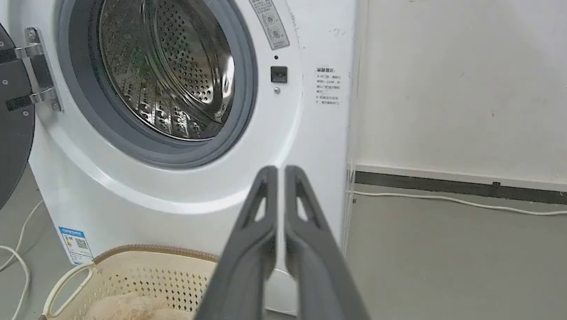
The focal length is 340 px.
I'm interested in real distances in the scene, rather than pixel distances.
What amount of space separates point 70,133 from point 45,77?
0.339ft

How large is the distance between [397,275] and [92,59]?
75.0 cm

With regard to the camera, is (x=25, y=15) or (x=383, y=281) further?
(x=383, y=281)

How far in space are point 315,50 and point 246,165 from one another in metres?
0.21

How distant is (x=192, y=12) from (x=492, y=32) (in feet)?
2.28

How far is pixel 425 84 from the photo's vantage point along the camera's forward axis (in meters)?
0.90

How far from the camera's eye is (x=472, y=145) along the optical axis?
943mm

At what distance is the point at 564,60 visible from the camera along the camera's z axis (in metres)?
0.80

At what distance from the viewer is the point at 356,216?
958 mm

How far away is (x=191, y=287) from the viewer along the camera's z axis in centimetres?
64.5

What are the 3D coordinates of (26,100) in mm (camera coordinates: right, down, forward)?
(-415, -96, 534)

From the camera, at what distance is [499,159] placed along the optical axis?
3.088ft

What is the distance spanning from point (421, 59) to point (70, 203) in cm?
87.1

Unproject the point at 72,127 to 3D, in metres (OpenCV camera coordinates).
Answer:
(-0.376, -0.058, 0.595)

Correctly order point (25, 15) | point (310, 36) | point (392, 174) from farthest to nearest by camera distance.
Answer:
point (392, 174), point (25, 15), point (310, 36)

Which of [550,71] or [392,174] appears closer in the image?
[550,71]

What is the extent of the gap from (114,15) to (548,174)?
3.631ft

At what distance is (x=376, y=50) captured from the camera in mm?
891

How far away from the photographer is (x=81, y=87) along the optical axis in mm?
552

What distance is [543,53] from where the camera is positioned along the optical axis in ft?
2.63

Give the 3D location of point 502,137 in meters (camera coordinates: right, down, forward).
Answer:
(0.579, -0.061, 0.913)

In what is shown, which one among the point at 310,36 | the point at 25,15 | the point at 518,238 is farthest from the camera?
the point at 518,238
